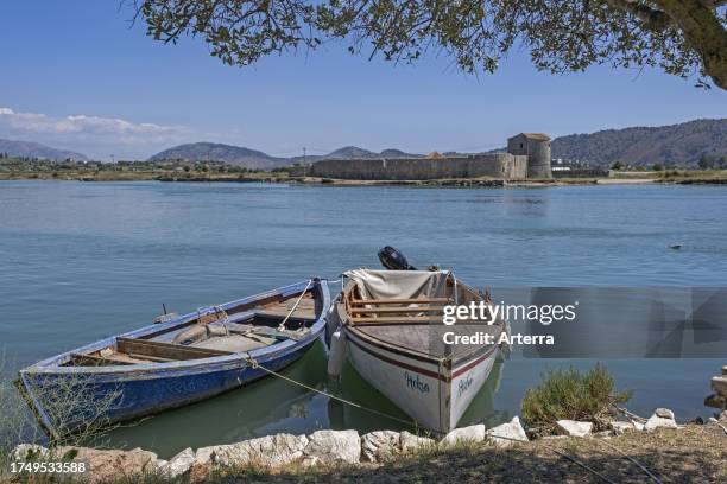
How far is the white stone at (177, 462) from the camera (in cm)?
663.7
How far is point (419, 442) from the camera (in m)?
6.932
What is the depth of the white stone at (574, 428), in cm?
702.7
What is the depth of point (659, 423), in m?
7.357
